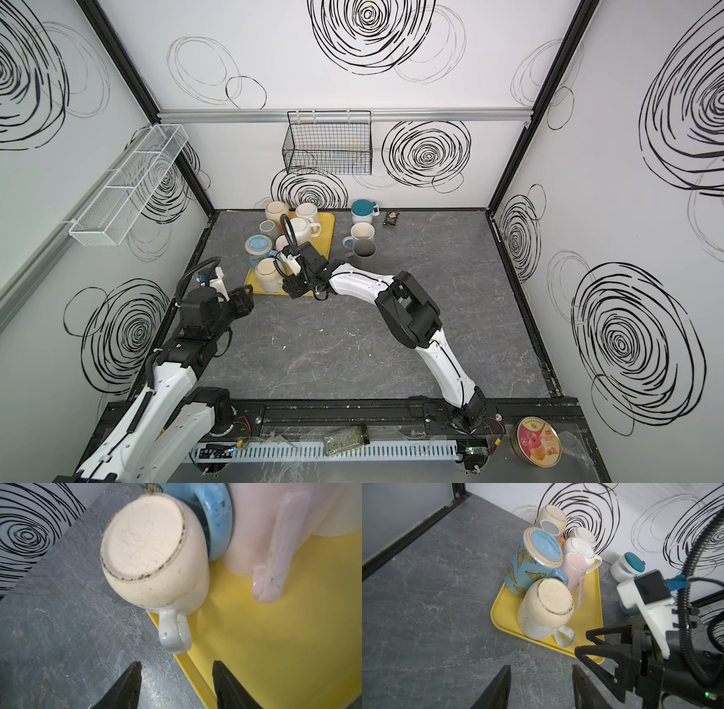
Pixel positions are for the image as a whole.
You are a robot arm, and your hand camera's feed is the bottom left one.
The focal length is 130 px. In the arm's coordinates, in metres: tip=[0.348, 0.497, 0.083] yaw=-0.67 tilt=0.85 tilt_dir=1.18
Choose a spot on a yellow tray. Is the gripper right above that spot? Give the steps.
Yellow tray: at (274, 639)
Where the gripper would land: (190, 658)
Gap right in the image ~ 0.087 m
Gap up in the image ~ 0.019 m
Image right, in the arm's axes = (cos(yaw), sin(yaw)) = (cos(-0.67), sin(-0.67)) = (0.784, -0.621)
Image up, in the arm's axes = (-sin(yaw), cos(yaw)) = (0.621, 0.784)
Move = gap right * image right + gap up * image up = 0.087 * (0.784, -0.621) + 0.019 * (0.621, 0.784) = (0.080, -0.039) m
New position = tip + move = (0.348, 0.497) + (0.080, -0.039) = (0.428, 0.458) m
Distance to move = sqrt(0.080**2 + (-0.039)**2) = 0.089 m
Lined up (within 0.02 m)? 0.089 >= 0.02, so no
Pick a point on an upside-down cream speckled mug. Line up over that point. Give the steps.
Upside-down cream speckled mug: at (152, 561)
Where the gripper would land: (190, 658)
Gap right in the image ~ -0.002 m
Gap up in the image ~ 0.062 m
Image right, in the arm's axes = (cos(yaw), sin(yaw)) = (cos(-0.67), sin(-0.67)) = (0.784, -0.621)
Image up, in the arm's axes = (-sin(yaw), cos(yaw)) = (0.621, 0.784)
Move = gap right * image right + gap up * image up = -0.002 * (0.784, -0.621) + 0.062 * (0.621, 0.784) = (0.037, 0.050) m
New position = tip + move = (0.348, 0.497) + (0.037, 0.050) = (0.385, 0.547) m
Distance to move = sqrt(0.037**2 + 0.050**2) = 0.062 m
Lined up already (within 0.02 m)? 0.062 >= 0.02, so no
